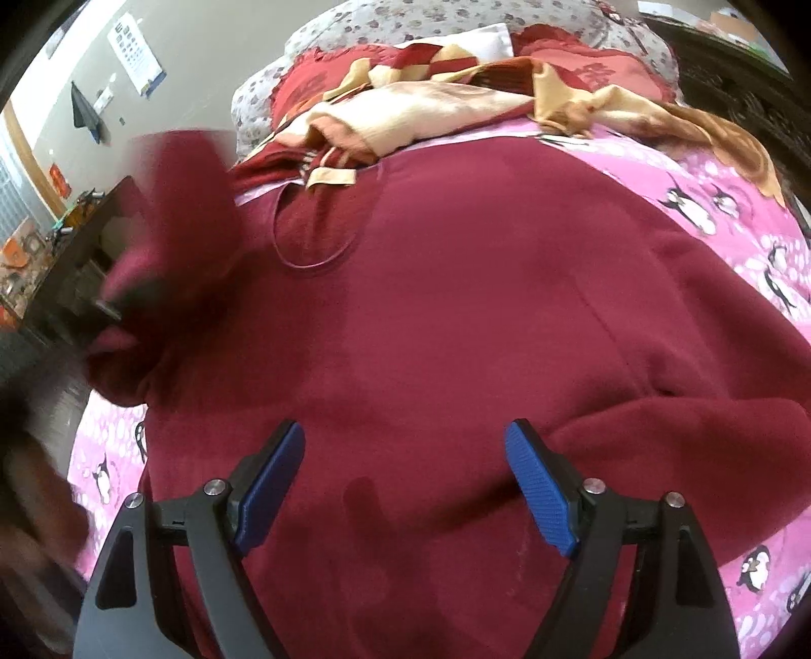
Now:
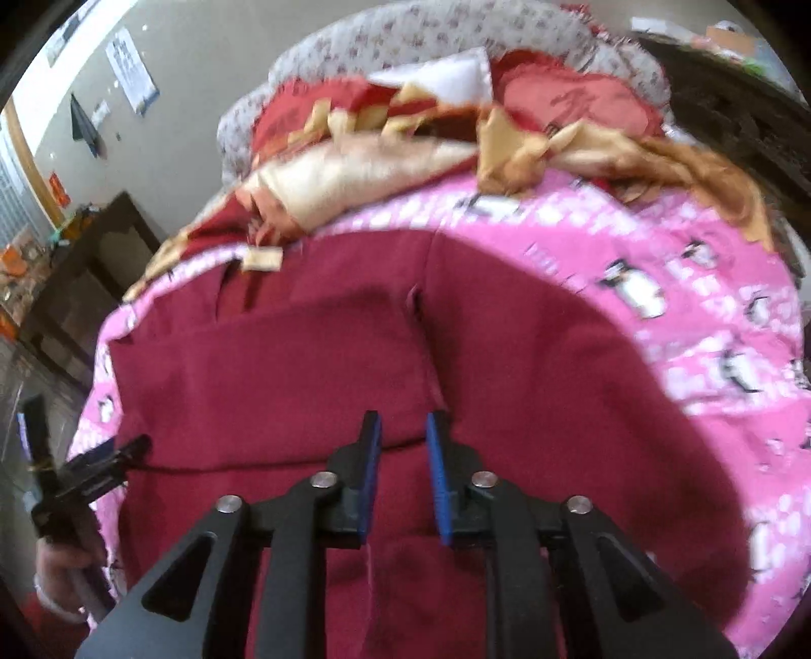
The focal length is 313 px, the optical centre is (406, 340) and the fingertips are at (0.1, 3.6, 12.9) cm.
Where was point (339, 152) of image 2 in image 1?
[404, 90]
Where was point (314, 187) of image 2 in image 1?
[386, 114]
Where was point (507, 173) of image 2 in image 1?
[568, 114]
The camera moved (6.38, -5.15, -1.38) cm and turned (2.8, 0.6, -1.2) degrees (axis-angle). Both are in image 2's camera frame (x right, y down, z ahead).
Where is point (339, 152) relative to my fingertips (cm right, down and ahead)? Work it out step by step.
In image 1: (404, 90)
Lens distortion: too large to triangulate
Depth by eye ≈ 25.6 cm
Right of the camera ≈ -6.4 cm
Down from the camera ≈ -18.0 cm
Offset = (right, down, depth) − fingertips = (-6.4, -18.0, 25.6) − (0.1, 3.6, 12.9) = (-6.5, -21.6, 12.7) cm
Would the fingertips close on that exact spot? no
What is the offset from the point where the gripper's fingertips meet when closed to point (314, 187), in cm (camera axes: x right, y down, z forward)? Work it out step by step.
In image 1: (386, 114)
Lens distortion: too large to triangulate
Depth by eye ≈ 24.3 cm
Right of the camera ≈ -8.1 cm
Down from the camera ≈ -13.4 cm
Offset = (right, down, depth) − fingertips = (-8.1, -13.4, 24.3) − (0.1, 3.6, 12.9) = (-8.2, -17.0, 11.4) cm
Would the fingertips close on that exact spot? no
